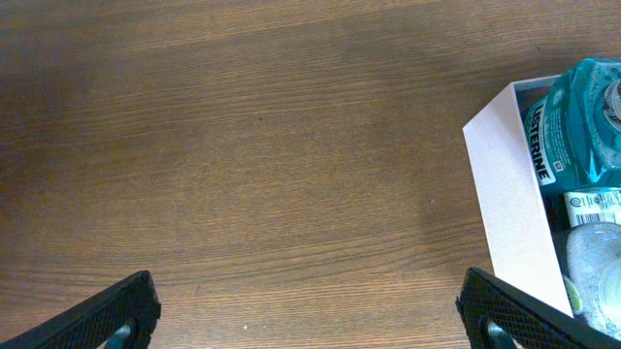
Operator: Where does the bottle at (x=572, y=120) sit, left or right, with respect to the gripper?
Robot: right
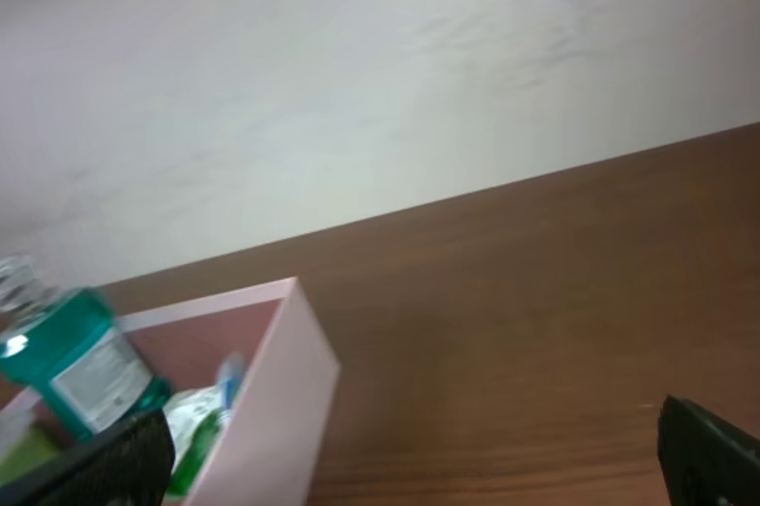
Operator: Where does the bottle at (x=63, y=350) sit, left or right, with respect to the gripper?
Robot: left
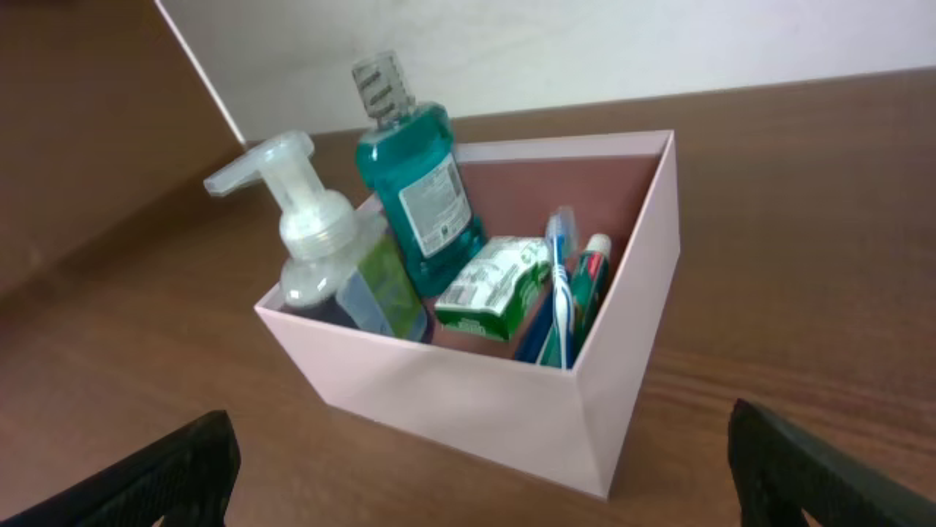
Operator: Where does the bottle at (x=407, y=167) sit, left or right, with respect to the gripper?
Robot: left
